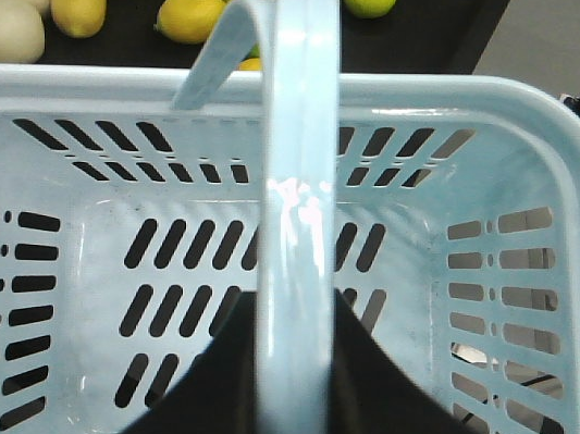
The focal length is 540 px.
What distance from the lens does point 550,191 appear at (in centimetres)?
21.0

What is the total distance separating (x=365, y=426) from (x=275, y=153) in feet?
0.152

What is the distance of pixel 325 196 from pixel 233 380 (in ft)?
0.111

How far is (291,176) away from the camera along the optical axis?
0.308ft

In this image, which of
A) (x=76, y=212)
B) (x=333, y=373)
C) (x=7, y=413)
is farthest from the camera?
(x=76, y=212)

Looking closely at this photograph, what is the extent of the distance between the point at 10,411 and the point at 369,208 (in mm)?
234

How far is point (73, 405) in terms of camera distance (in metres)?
0.333

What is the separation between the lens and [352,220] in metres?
0.345

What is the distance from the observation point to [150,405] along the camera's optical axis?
336 millimetres

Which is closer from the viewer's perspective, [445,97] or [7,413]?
[445,97]

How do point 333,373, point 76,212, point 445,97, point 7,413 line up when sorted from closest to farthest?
point 333,373 < point 445,97 < point 7,413 < point 76,212

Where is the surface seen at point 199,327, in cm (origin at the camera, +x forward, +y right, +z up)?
(34.2, -5.7, -7.0)

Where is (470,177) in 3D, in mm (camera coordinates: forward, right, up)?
(265, 89, 19)

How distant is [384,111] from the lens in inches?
8.29

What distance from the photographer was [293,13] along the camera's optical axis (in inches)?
3.81

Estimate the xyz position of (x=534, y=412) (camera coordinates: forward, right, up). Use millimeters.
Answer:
(240, 106, -85)

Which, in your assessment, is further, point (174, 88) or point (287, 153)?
point (174, 88)

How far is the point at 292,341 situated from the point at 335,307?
0.018 m

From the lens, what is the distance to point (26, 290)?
295 millimetres

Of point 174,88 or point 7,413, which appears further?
point 7,413

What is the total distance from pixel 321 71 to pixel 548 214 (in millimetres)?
166

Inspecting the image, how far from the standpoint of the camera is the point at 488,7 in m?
0.624

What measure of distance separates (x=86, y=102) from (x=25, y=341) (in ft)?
0.511
